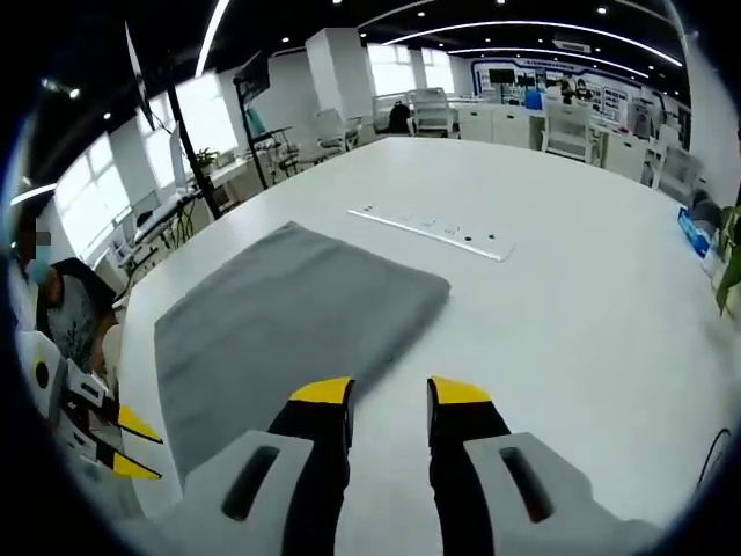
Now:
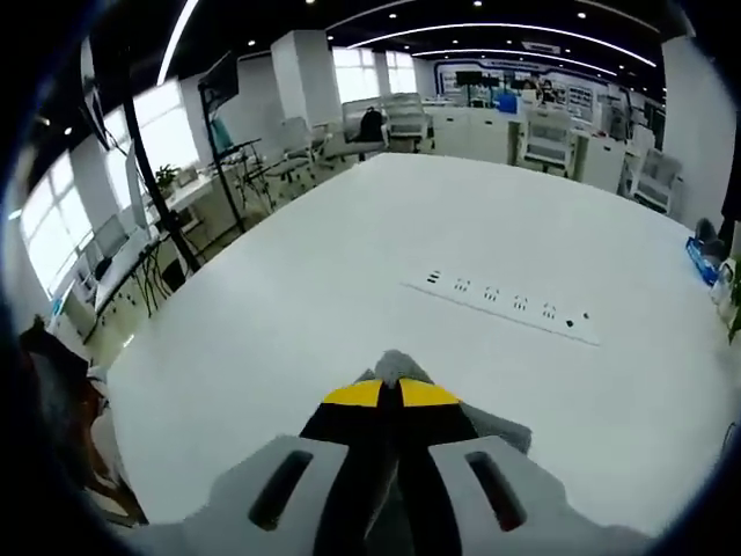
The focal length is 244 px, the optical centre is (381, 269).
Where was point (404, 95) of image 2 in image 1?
[432, 90]
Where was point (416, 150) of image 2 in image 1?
hidden
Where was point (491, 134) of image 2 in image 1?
[513, 129]
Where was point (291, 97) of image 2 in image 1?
[326, 91]
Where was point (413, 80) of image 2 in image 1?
[450, 78]
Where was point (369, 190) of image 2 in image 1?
[360, 162]
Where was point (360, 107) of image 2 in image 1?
[390, 101]
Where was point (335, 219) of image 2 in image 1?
[325, 181]
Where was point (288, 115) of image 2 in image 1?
[324, 107]
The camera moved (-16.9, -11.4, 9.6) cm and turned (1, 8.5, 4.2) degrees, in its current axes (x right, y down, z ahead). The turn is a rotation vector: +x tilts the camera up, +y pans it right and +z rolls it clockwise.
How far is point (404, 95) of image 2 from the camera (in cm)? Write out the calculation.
In image 1: (432, 90)
Lens distortion: too large to triangulate
Depth by eye ≈ 225.7 cm
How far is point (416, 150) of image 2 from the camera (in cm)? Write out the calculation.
In image 1: hidden, so can't triangulate
Depth by eye ≈ 262.3 cm
